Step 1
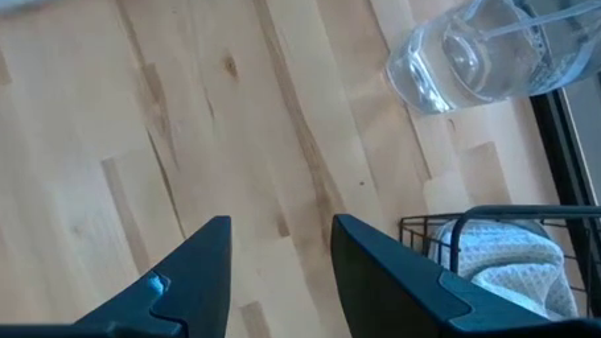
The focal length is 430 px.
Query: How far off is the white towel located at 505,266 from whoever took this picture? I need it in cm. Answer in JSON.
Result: {"answer_cm": 39.0}
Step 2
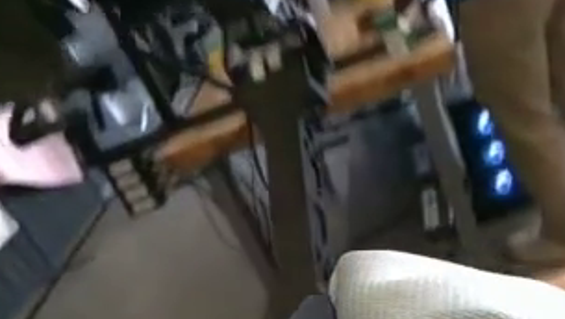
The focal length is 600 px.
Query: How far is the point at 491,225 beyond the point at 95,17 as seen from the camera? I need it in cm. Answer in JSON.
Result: {"answer_cm": 175.9}
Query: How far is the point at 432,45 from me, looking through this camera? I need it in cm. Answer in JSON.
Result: {"answer_cm": 142.2}
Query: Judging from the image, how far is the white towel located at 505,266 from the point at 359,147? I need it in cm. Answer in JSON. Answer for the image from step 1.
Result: {"answer_cm": 16.0}
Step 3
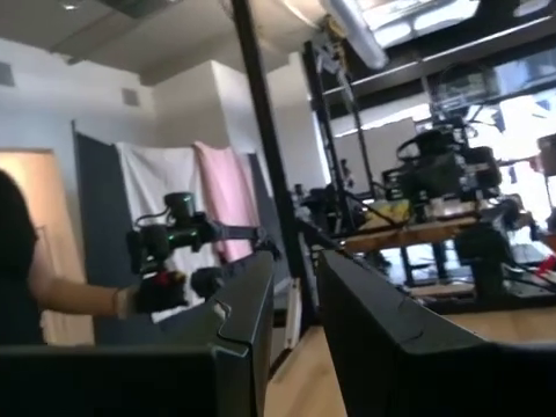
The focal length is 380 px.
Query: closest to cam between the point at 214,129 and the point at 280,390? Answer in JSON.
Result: {"answer": "point at 280,390"}
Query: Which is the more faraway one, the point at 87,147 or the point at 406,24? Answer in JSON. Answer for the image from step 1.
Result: {"answer": "point at 406,24"}
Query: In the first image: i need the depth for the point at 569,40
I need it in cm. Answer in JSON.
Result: {"answer_cm": 26.1}
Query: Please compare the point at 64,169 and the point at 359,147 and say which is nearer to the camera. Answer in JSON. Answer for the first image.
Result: {"answer": "point at 64,169"}
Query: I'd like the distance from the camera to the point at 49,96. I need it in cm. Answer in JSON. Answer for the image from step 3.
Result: {"answer_cm": 360.2}
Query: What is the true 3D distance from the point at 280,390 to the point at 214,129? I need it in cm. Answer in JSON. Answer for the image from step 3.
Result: {"answer_cm": 427.7}
